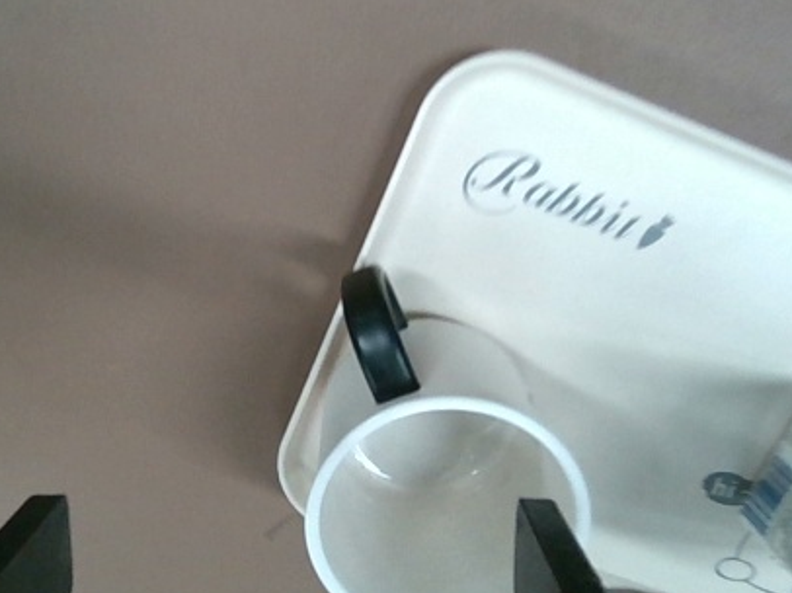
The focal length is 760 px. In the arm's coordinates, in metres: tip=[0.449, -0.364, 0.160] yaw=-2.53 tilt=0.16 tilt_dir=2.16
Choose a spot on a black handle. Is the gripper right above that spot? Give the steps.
Black handle: pixel (375, 315)
Going straight down, the gripper lands at: (316, 303)
Error right in the image ≈ 0.023 m
Error up in the image ≈ 0.018 m
Image right, in the arm's axes = (cos(yaw), sin(yaw)) = (cos(-2.53), sin(-2.53)) = (-0.819, -0.574)
Image up, in the arm's axes = (-sin(yaw), cos(yaw)) = (0.574, -0.819)
Move = error right · image right + error up · image up = 0.023 · (-0.819, -0.574) + 0.018 · (0.574, -0.819) = (-0.009, -0.028) m
New position = tip + move = (0.449, -0.364) + (-0.009, -0.028) = (0.440, -0.392) m
Length of the move = √((-0.009)² + (-0.028)²) = 0.029 m
Lined up (within 0.02 m)? 0.029 ≥ 0.02, so no
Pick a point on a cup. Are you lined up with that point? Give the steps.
Cup: pixel (426, 471)
Going straight down, the gripper lands at: (316, 303)
Error right in the image ≈ 0.048 m
Error up in the image ≈ -0.079 m
Image right, in the arm's axes = (cos(yaw), sin(yaw)) = (cos(-2.53), sin(-2.53)) = (-0.819, -0.574)
Image up, in the arm's axes = (-sin(yaw), cos(yaw)) = (0.574, -0.819)
Move = error right · image right + error up · image up = 0.048 · (-0.819, -0.574) + (-0.079) · (0.574, -0.819) = (-0.085, 0.037) m
New position = tip + move = (0.449, -0.364) + (-0.085, 0.037) = (0.364, -0.327) m
Length of the move = √((-0.085)² + 0.037²) = 0.093 m
Lined up (within 0.02 m)? 0.093 ≥ 0.02, so no
